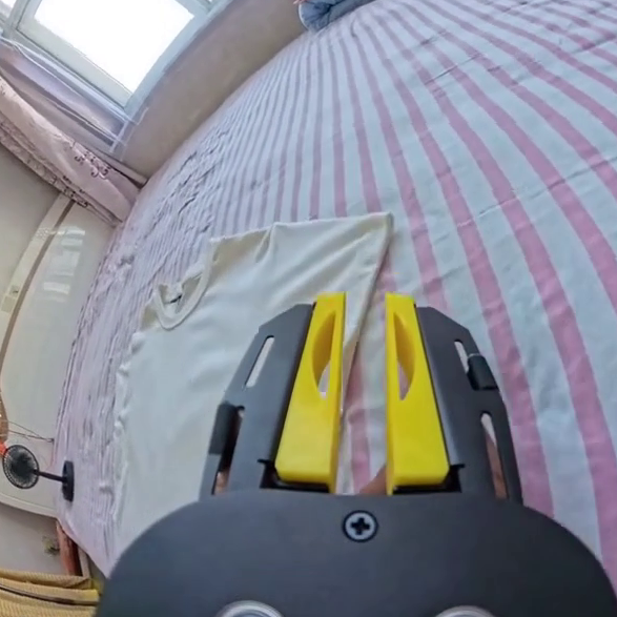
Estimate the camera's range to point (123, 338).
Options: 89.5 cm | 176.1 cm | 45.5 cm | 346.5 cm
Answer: 89.5 cm
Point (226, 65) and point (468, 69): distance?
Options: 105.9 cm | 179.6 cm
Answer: 179.6 cm
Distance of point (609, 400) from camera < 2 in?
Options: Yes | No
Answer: No
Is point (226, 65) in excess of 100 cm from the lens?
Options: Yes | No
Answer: Yes
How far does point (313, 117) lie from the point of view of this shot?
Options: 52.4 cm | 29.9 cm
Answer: 52.4 cm
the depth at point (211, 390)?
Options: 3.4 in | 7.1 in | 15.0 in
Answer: 15.0 in
